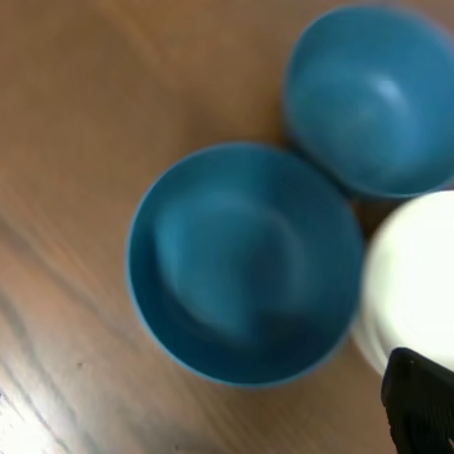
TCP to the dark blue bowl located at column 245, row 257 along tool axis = 228 millimetres
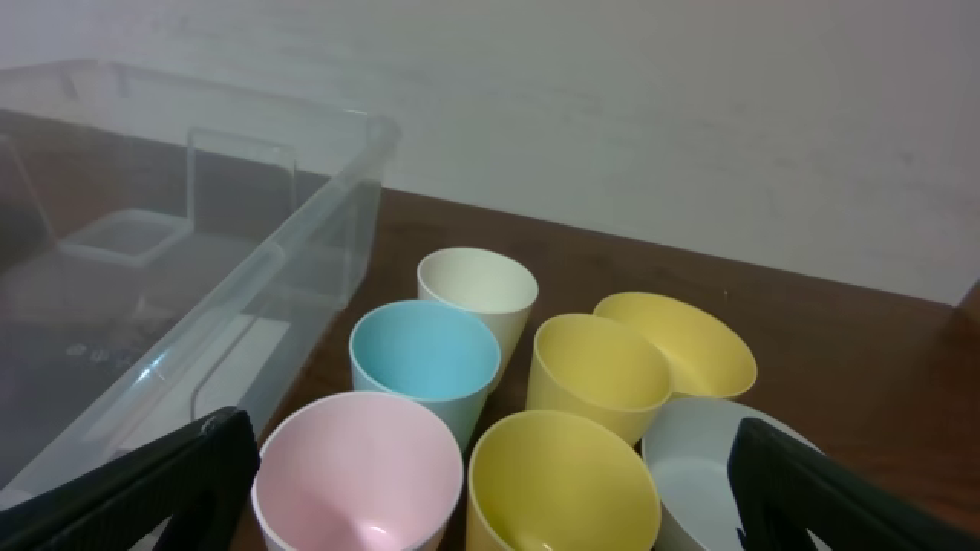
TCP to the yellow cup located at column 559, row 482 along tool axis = 104 millimetres
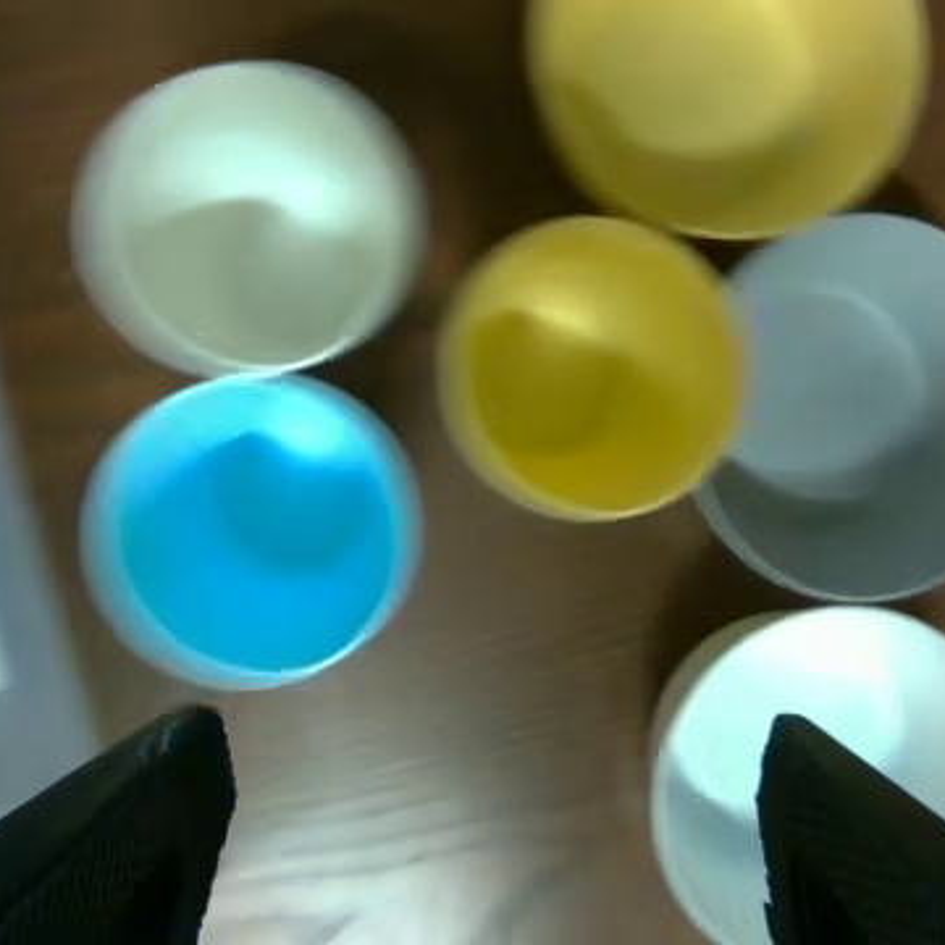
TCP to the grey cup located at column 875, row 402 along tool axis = 221 millimetres
